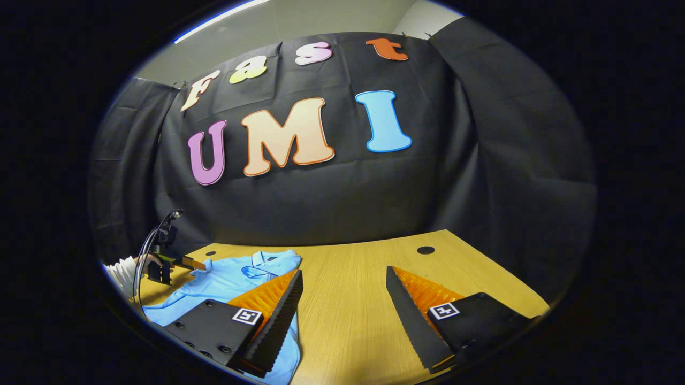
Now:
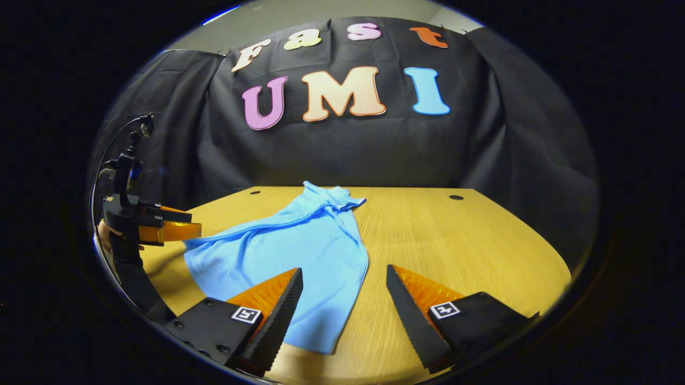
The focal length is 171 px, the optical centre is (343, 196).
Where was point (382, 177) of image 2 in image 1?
[340, 233]
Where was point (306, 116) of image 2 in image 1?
[247, 170]
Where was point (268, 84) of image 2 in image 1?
[209, 130]
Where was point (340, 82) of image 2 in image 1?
[282, 123]
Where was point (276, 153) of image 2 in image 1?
[224, 212]
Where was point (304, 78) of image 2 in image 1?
[244, 120]
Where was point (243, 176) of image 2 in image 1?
[200, 232]
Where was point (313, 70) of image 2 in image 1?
[255, 110]
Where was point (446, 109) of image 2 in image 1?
[407, 141]
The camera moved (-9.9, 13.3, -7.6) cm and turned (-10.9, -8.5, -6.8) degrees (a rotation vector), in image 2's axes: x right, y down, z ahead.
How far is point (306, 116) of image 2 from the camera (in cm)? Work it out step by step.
Match in image 1: (247, 170)
Lens distortion: too large to triangulate
Depth ≈ 68.4 cm
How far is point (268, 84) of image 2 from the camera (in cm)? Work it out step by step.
Match in image 1: (209, 130)
Lens distortion: too large to triangulate
Depth ≈ 63.1 cm
